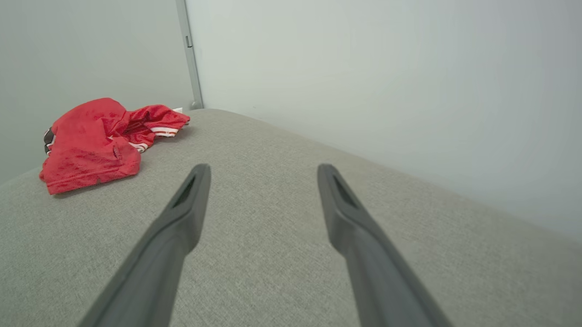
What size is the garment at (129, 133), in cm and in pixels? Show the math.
True size ~ 21.8 cm
Edges: (48, 154), (189, 119)
Size in the image = sqrt((189 - 48)**2 + (154 - 119)**2) = 145 px
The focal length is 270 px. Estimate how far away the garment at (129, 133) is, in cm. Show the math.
Depth = focal length * true size / size in the image = 270 * 21.8 / 145 = 40.6 cm
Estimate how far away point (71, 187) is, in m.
0.36
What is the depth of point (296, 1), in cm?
58.6
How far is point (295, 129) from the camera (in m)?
0.73
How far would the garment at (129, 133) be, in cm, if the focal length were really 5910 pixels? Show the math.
Depth = focal length * true size / size in the image = 5910 * 21.8 / 145 = 888.5 cm
